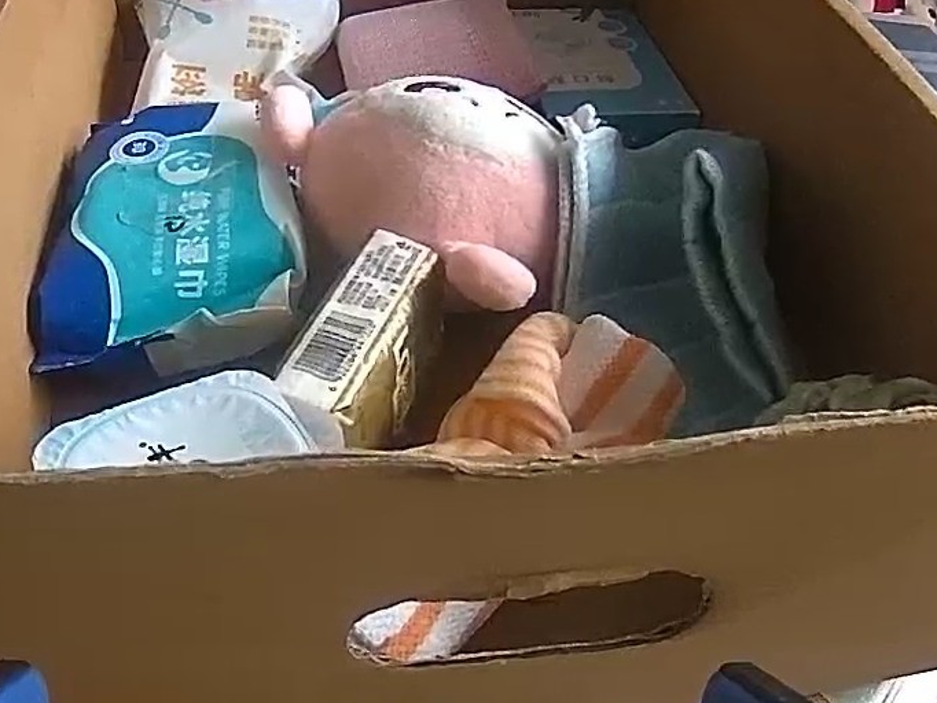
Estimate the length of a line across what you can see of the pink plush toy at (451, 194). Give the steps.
Physical span ~ 8.5 cm
Opposite edges: (298, 194), (559, 194)
Span in the image = 559 - 298 = 261 px
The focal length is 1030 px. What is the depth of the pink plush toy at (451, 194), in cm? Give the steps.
Distance = focal length * physical span / span in the image = 1030 * 8.5 / 261 = 33.5 cm
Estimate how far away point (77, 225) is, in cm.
33.0
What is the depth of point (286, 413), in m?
0.253
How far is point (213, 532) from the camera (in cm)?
18.4
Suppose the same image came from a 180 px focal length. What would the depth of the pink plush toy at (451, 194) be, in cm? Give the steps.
Distance = focal length * physical span / span in the image = 180 * 8.5 / 261 = 5.9 cm
